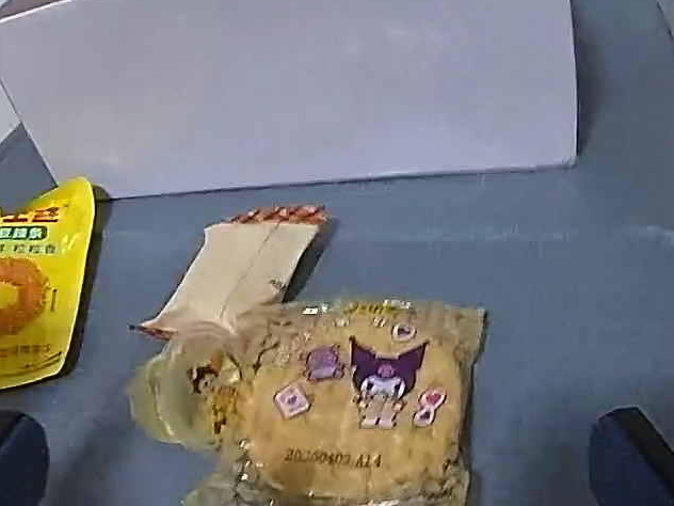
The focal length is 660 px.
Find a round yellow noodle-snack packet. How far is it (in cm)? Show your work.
Position in the image: (350, 397)
Edge pixels: (234, 400), (464, 418)
Size in the image = sqrt((464 - 234)**2 + (418 - 400)**2) = 231 px
Real size ~ 7.5 cm
Distance from the camera = focal length * real size / size in the image = 660 * 7.5 / 231 = 21.4 cm
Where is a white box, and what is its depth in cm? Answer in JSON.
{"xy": [355, 46], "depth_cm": 26.7}
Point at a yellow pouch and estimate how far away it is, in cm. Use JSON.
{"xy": [12, 306], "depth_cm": 29.3}
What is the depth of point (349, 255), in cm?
28.0
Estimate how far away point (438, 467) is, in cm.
18.0
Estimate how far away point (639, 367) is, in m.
0.202
